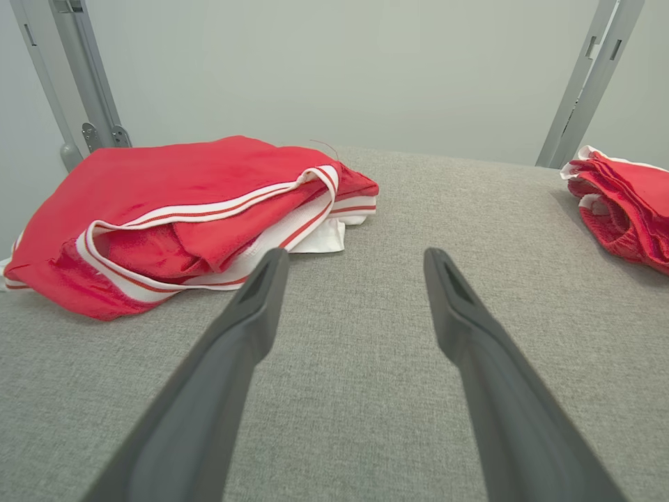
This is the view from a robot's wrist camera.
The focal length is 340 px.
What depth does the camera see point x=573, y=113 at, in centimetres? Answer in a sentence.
The camera is separated from point x=573, y=113 by 66.8 cm.
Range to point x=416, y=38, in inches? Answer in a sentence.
The camera is separated from point x=416, y=38 by 24.5 in.
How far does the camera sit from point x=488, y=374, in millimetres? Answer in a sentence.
Point x=488, y=374 is at a depth of 68 mm.
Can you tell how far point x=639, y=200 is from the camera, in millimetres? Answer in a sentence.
Point x=639, y=200 sits 247 mm from the camera.
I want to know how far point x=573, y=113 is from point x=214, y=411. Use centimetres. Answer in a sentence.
Measured in 3D, the distance from point x=573, y=113 to point x=214, y=411 is 85.2 cm.
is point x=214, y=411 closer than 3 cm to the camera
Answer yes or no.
No
